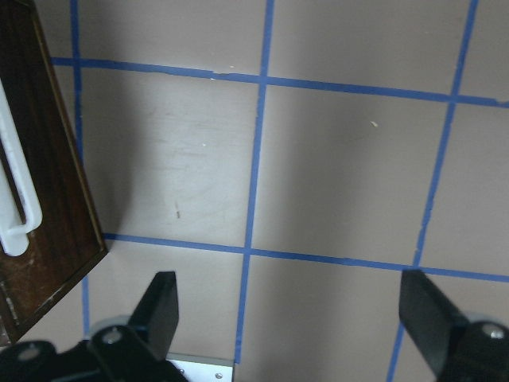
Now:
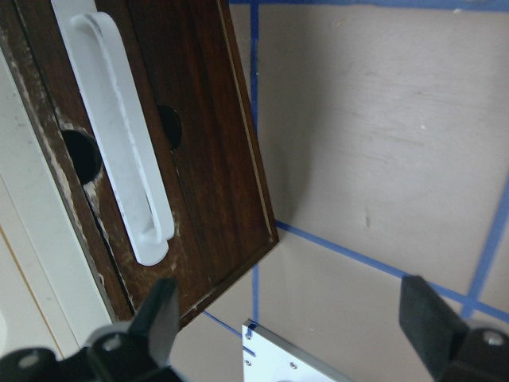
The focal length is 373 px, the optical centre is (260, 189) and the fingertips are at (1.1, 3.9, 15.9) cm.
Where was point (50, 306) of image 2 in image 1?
out of view
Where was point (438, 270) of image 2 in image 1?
[226, 235]
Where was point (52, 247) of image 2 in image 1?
out of view
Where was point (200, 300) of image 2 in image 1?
[54, 292]
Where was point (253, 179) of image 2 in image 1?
[83, 198]
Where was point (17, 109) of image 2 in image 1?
out of view
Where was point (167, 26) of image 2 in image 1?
[13, 75]
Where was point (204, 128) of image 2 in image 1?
[45, 154]
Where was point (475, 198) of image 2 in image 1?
[238, 183]
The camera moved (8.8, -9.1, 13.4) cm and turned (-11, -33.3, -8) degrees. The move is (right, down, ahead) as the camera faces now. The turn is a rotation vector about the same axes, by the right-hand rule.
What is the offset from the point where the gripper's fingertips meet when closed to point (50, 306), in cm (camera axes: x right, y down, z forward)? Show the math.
Same point in image 1: out of view, so can't triangulate
Depth by eye ≈ 25.2 cm
Right of the camera = (x − centre x) × depth ÷ focal length = (50 − 260) × 25.2 ÷ 373 = -14.2 cm
Down from the camera = (y − centre y) × depth ÷ focal length = (306 − 189) × 25.2 ÷ 373 = 7.9 cm
Offset = (right, down, depth) − fingertips = (-14.2, 7.9, 25.2) − (1.1, 3.9, 15.9) = (-15.3, 4.0, 9.3) cm
Would closing now pinch that exact spot? no
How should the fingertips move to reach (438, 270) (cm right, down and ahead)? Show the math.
Same point in image 1: (226, 235)
Lens distortion: small
With the camera's turn undone = (226, 235) rotated by (11, 33.3, 8) degrees = (457, 173)
Disparity in y = 173 − 270 = -97 px
Pixels from centre = 173 − 189 = -16 px
Depth = (focal length × move down − pixels from centre × move ahead) ÷ disparity = (373 × (-9.1) − (-16) × 13.4) ÷ (-97) = (-3394.3 − (-214.4)) ÷ (-97) = -3179.9 ÷ (-97) = 32.8 cm
Right of the camera = (x − centre x) × depth ÷ focal length = (438 − 260) × 32.8 ÷ 373 = 15.7 cm
Down from the camera = (y − centre y) × depth ÷ focal length = (270 − 189) × 32.8 ÷ 373 = 7.1 cm
Offset = (right, down, depth) − fingertips = (15.7, 7.1, 32.8) − (1.1, 3.9, 15.9) = (14.6, 3.2, 16.9) cm
Would closing now pinch that exact spot? no
